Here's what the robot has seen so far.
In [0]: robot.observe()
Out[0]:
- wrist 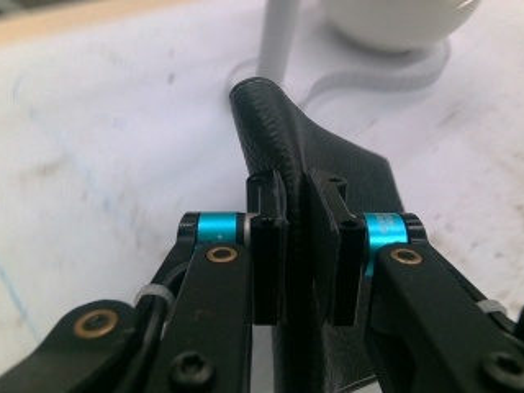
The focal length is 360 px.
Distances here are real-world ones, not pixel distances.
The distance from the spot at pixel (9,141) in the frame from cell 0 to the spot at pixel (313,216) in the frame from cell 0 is 0.192 metres.
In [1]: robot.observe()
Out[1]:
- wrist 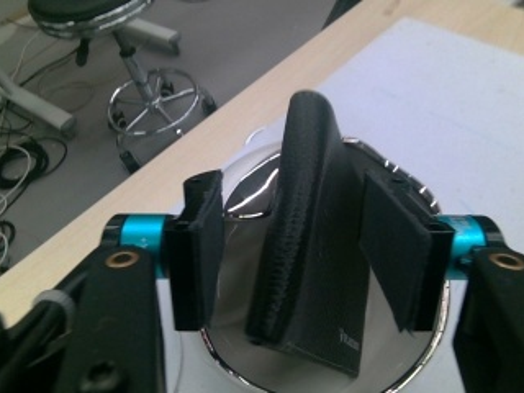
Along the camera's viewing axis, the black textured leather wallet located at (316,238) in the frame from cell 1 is 0.127 metres out.
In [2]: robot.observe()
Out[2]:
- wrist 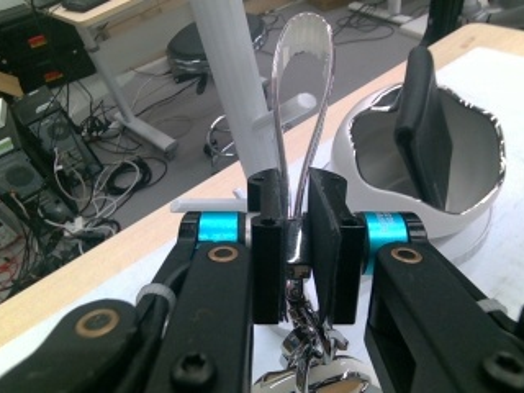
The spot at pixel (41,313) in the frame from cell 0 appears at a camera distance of 0.149 metres.
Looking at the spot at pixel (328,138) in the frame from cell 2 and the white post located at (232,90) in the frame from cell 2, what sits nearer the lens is the white post located at (232,90) in the frame from cell 2.
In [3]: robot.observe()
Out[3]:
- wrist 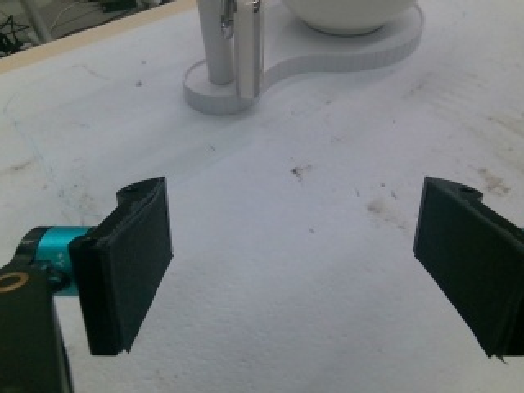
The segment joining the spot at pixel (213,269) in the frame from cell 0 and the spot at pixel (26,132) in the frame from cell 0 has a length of 0.196 metres.
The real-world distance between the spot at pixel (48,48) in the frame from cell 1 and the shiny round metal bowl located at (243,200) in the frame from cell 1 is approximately 1.944 metres.
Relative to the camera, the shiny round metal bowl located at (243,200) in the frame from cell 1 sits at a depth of 0.156 metres.
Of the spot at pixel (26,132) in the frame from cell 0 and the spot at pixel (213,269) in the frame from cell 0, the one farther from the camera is the spot at pixel (26,132) in the frame from cell 0.
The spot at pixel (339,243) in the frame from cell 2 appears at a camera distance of 0.081 metres.
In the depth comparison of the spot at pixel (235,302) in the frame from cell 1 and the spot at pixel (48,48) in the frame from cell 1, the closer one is the spot at pixel (235,302) in the frame from cell 1.
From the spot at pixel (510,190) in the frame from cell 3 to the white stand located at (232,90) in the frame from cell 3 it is 0.186 metres.
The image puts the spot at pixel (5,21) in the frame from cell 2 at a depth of 1.940 metres.
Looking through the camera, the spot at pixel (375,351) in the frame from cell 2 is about 0.078 metres away.
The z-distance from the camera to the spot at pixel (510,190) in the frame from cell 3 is 0.206 metres.
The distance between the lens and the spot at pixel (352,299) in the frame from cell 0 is 0.085 metres.
